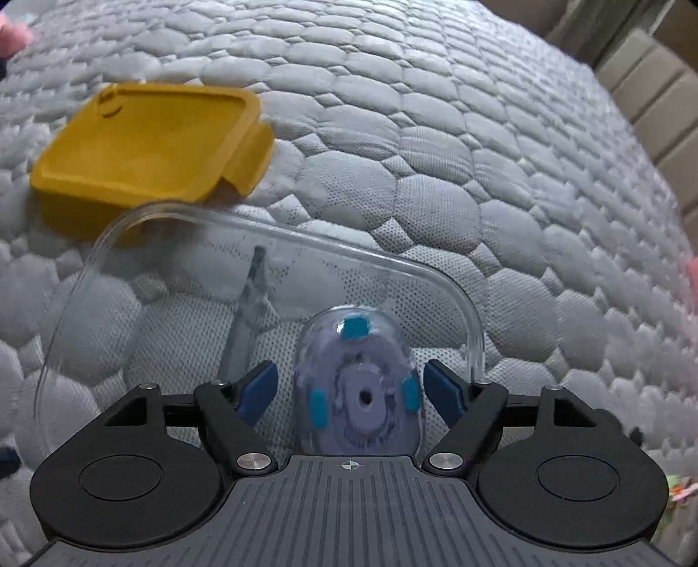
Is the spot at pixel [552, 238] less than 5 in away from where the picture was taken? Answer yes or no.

no

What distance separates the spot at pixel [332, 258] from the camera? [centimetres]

20.2 cm

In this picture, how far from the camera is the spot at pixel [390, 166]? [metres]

0.246 m

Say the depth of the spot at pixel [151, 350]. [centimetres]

15.7 cm

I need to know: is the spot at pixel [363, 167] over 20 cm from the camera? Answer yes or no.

yes

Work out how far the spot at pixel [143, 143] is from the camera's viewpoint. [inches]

7.7 in

